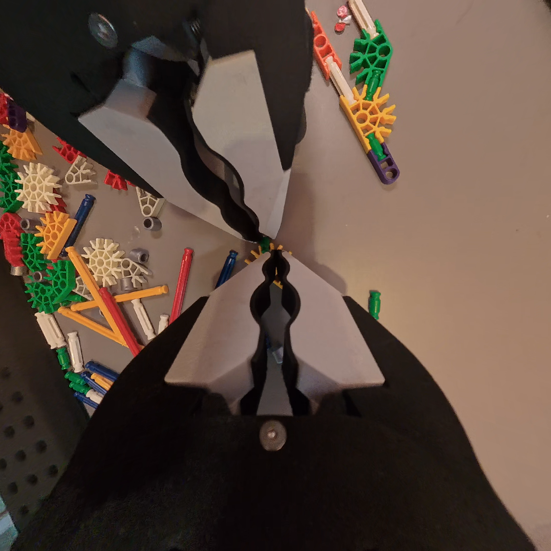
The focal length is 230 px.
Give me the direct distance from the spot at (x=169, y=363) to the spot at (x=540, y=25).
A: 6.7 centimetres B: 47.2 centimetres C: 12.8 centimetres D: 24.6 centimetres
D
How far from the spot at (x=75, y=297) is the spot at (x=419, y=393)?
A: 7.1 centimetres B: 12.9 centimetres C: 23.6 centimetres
C
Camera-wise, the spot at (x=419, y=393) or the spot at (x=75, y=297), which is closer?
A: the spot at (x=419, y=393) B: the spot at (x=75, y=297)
A
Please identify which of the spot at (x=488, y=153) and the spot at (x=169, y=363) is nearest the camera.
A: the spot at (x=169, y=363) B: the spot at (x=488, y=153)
A
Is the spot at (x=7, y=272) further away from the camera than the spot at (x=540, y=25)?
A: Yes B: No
A
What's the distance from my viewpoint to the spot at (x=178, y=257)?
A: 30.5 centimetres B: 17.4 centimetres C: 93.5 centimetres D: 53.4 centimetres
B
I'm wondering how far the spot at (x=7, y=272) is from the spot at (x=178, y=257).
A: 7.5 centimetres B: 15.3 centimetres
B
